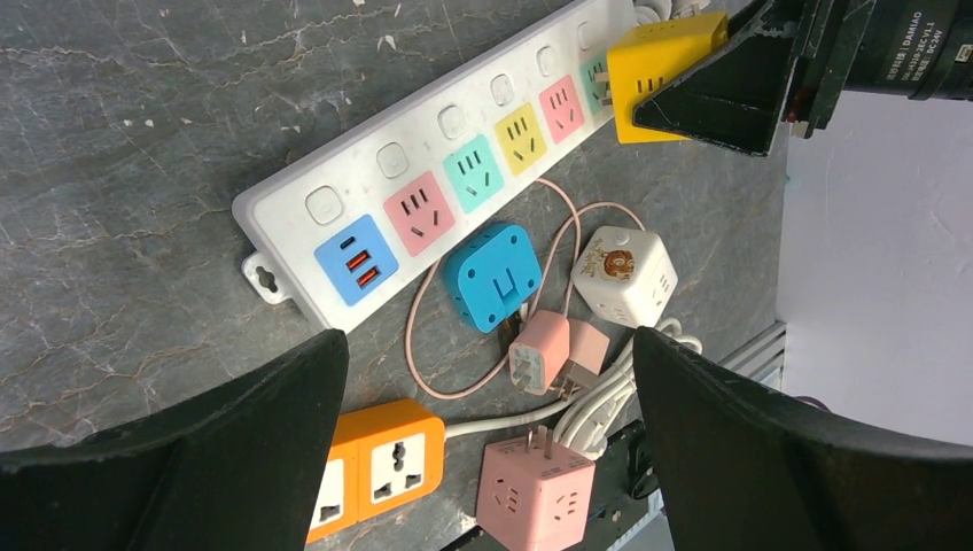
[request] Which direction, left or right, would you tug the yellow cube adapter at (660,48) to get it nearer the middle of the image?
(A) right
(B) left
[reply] (B)
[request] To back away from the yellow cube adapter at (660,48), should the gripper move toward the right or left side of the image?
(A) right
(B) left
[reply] (B)
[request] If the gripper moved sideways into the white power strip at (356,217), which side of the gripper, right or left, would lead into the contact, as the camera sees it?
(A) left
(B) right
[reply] (A)
